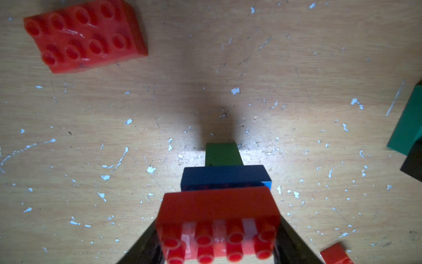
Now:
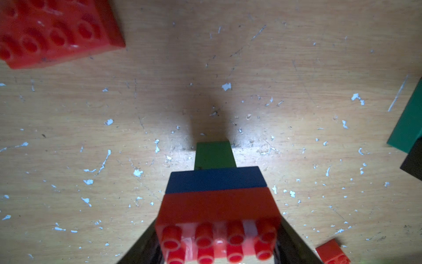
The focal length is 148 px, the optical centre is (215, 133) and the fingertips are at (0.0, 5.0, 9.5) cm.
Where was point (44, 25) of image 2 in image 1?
[85, 37]
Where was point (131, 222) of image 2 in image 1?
[142, 219]
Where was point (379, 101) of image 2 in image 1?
[376, 106]
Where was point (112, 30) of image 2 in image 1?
[138, 41]
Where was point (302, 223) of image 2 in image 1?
[306, 225]
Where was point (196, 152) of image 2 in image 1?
[206, 151]
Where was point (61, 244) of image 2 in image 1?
[74, 238]
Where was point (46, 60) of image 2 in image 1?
[83, 66]
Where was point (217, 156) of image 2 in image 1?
[225, 155]
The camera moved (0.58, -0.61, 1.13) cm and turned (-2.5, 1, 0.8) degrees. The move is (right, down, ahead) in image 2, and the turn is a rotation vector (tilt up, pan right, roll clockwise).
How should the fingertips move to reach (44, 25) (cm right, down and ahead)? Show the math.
In image 1: (85, 37)
Lens distortion: small
Corrected for the turn = (85, 37) rotated by (2.5, -1, -0.8) degrees = (75, 28)
Shift in x = 75 - 44 = 31 px
Pixels from centre = 75 - 215 = -140 px
Depth = (focal length * move right - pixels from centre * move ahead) / shift = (148 * 0.58 - (-140) * 1.13) / 31 = (85.84 - (-158.2)) / 31 = 244.04 / 31 = 7.9 cm
Right of the camera ~ -9.1 cm
Down from the camera ~ -5.4 cm
From the fingertips = (right, down, depth) - fingertips = (-9.1, -5.4, 7.9) - (0.0, 5.0, 9.5) = (-9.1, -10.4, -1.6) cm
Is that point where the fingertips would close? no
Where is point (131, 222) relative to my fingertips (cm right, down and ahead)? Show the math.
In image 1: (142, 219)
Lens distortion: small, but non-square pixels can throw off triangulation
Depth by eye ~ 17.4 cm
Right of the camera ~ -9.9 cm
Down from the camera ~ 9.8 cm
From the fingertips = (right, down, depth) - fingertips = (-9.9, 9.8, 17.4) - (0.0, 5.0, 9.5) = (-9.9, 4.8, 7.9) cm
Is that point where the fingertips would close? no
